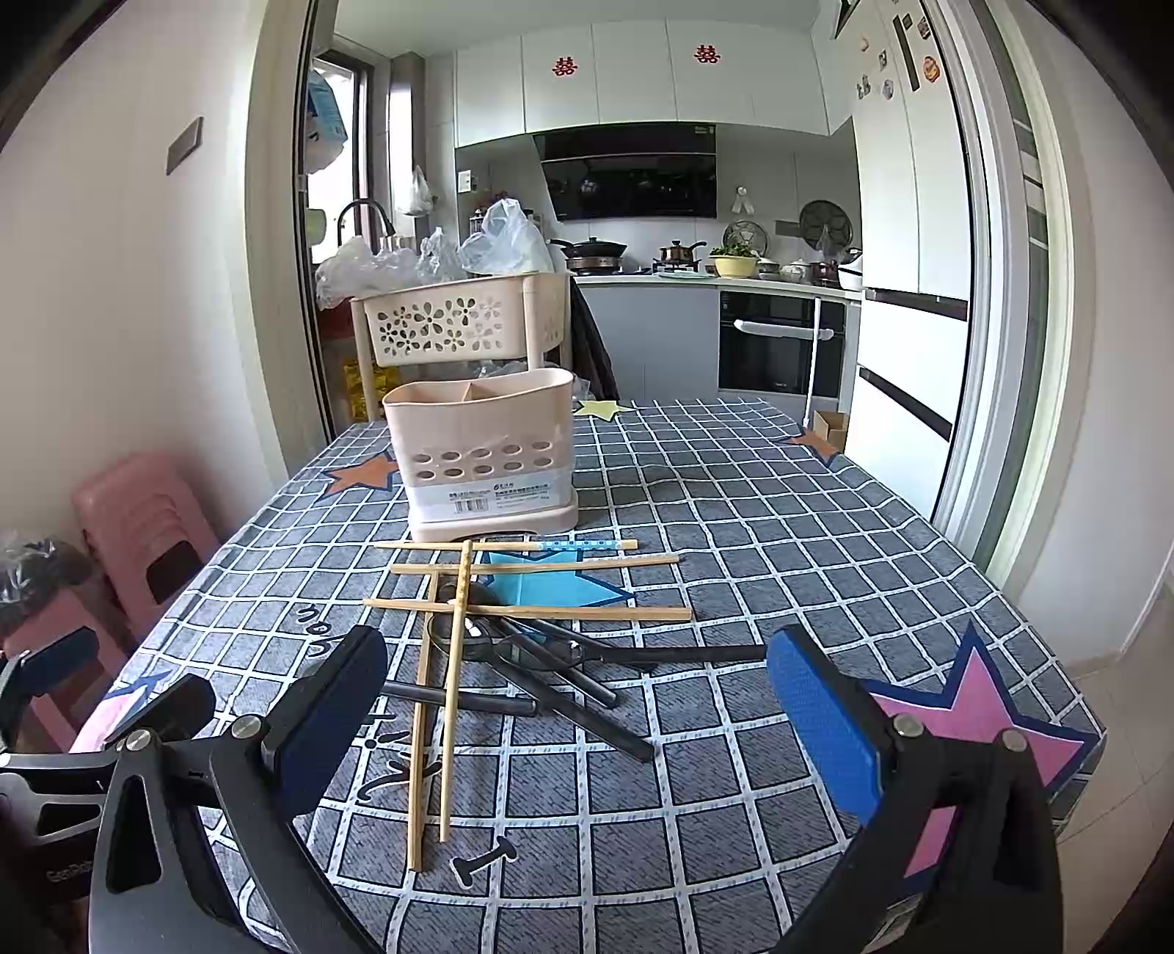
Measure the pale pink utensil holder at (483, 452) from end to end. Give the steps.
Real span ≈ 14.5 cm
Opposite edges: (398, 462), (573, 448)
Span in the image = √((573 − 398)² + (462 − 448)²) = 176 px
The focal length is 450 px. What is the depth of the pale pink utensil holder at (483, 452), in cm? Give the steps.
Distance = focal length × real span ÷ span in the image = 450 × 14.5 ÷ 176 = 37.1 cm
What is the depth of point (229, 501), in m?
0.859
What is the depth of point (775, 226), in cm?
191.5
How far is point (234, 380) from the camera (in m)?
0.692
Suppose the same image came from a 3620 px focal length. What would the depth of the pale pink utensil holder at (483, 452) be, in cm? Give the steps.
Distance = focal length × real span ÷ span in the image = 3620 × 14.5 ÷ 176 = 298.2 cm
